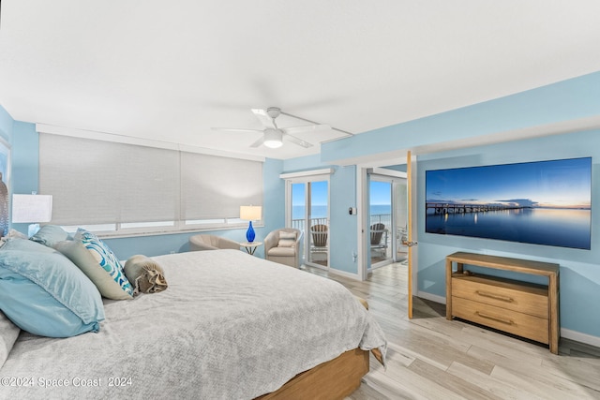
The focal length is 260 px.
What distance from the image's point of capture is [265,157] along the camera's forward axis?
5.62 meters

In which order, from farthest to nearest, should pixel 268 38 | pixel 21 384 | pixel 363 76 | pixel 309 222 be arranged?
1. pixel 309 222
2. pixel 363 76
3. pixel 268 38
4. pixel 21 384

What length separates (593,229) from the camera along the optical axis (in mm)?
2455

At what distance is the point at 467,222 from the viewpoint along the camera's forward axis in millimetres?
3109

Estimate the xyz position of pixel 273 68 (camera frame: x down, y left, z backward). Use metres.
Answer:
(-1.01, 0.21, -1.99)

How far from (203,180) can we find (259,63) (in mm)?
3283

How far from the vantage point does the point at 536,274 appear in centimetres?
243

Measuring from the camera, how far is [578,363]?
2.17 m

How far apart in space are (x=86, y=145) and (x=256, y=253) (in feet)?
11.1

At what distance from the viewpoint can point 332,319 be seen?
1727mm

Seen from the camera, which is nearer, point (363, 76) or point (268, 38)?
point (268, 38)

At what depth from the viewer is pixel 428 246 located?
3594 millimetres

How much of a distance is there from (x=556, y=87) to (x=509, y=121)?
386 mm

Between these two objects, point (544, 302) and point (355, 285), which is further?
point (355, 285)

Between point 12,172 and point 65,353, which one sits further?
point 12,172

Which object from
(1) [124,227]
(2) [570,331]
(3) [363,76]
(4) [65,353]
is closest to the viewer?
(4) [65,353]

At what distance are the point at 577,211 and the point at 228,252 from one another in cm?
356

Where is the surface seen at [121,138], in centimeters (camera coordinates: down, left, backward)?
(-93, 268, -387)

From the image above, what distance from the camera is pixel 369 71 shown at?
80.3 inches

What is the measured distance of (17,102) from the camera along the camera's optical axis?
103 inches

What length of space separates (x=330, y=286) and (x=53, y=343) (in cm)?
152

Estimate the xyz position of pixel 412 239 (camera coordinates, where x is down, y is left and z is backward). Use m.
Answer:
(0.54, -1.52, -3.50)

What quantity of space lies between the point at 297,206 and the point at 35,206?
4154 mm
